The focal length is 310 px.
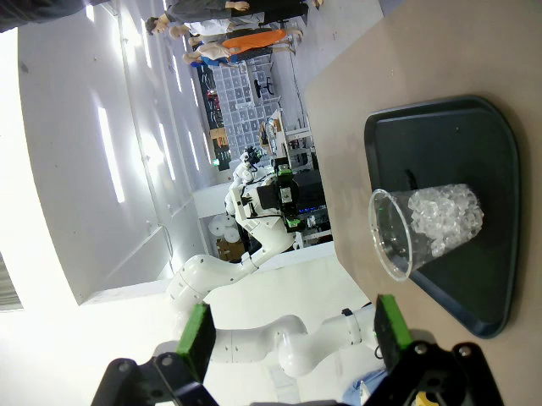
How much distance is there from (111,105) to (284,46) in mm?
2664

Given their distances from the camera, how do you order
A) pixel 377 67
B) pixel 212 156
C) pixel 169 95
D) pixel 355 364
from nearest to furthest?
pixel 377 67 → pixel 355 364 → pixel 169 95 → pixel 212 156

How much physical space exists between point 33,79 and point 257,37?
2707 mm

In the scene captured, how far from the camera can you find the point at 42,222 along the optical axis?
173.7 centimetres

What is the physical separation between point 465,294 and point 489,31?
29.9 centimetres

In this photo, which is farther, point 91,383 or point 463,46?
point 91,383

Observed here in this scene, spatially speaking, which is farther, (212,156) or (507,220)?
(212,156)

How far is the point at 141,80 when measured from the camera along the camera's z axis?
400.1 centimetres

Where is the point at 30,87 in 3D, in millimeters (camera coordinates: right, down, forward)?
(-1898, -988, 1691)

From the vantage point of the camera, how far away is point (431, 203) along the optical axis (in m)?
0.26

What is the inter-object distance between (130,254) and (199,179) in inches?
131.06

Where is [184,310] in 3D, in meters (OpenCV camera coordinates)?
(-0.241, 0.272, 0.786)

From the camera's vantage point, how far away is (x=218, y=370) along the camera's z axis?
2009 millimetres

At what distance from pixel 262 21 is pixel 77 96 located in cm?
218.7

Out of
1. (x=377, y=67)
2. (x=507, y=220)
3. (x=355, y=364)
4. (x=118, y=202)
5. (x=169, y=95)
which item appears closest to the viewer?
(x=507, y=220)

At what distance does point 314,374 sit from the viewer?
2101 mm

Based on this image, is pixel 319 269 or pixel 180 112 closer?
pixel 319 269

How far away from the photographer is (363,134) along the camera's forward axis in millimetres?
547

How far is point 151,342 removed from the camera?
6.219 feet

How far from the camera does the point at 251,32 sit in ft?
11.82

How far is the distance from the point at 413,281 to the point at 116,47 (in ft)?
14.06

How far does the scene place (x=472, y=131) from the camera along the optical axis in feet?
0.82

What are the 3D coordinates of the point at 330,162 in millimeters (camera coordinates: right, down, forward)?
(168, -141, 836)
